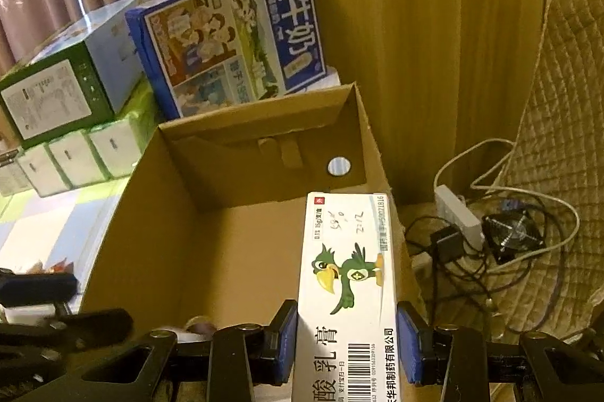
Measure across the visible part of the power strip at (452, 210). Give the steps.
Real span ≈ 15.2 cm
Opposite edges: (435, 188), (482, 247)
Span in pixels = √((482 − 435)² + (247 − 188)²) = 75 px
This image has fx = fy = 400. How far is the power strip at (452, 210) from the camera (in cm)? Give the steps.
Depth = focal length × real span / span in pixels = 400 × 15.2 / 75 = 81.1 cm
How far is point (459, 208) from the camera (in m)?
0.751
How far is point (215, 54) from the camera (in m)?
0.511
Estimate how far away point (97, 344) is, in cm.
15.3
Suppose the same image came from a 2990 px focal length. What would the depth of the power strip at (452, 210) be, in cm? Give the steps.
Depth = focal length × real span / span in pixels = 2990 × 15.2 / 75 = 606.0 cm
